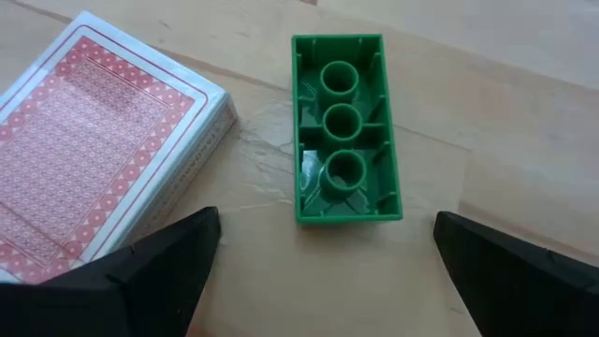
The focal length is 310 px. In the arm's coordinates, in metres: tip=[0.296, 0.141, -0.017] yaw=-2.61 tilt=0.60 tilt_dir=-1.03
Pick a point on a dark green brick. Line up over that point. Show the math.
Dark green brick: at (346, 168)
Where the gripper would land: (329, 221)
Error right in the image ≈ 0.006 m
Error up in the image ≈ 0.018 m
Image right, in the arm's axes = (cos(yaw), sin(yaw)) = (cos(-2.61), sin(-2.61)) = (-0.862, -0.507)
Image up, in the arm's axes = (-sin(yaw), cos(yaw)) = (0.507, -0.862)
Move = error right × image right + error up × image up = 0.006 × (-0.862, -0.507) + 0.018 × (0.507, -0.862) = (0.004, -0.019) m
Goal = tip + move = (0.296, 0.141) + (0.004, -0.019) = (0.300, 0.122) m
Length of the move = √(0.004² + (-0.019)²) = 0.019 m
Lined up before moving (within 0.02 m)? 0.019 < 0.02, so yes
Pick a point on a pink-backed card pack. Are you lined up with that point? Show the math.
Pink-backed card pack: at (104, 168)
Where the gripper would land: (329, 221)
Error right in the image ≈ -0.070 m
Error up in the image ≈ 0.013 m
Image right, in the arm's axes = (cos(yaw), sin(yaw)) = (cos(-2.61), sin(-2.61)) = (-0.862, -0.507)
Image up, in the arm's axes = (-sin(yaw), cos(yaw)) = (0.507, -0.862)
Move = error right × image right + error up × image up = -0.070 × (-0.862, -0.507) + 0.013 × (0.507, -0.862) = (0.067, 0.024) m
Goal = tip + move = (0.296, 0.141) + (0.067, 0.024) = (0.363, 0.165) m
Length of the move = √(0.067² + 0.024²) = 0.071 m
Lined up (within 0.02 m)? 0.071 ≥ 0.02, so no
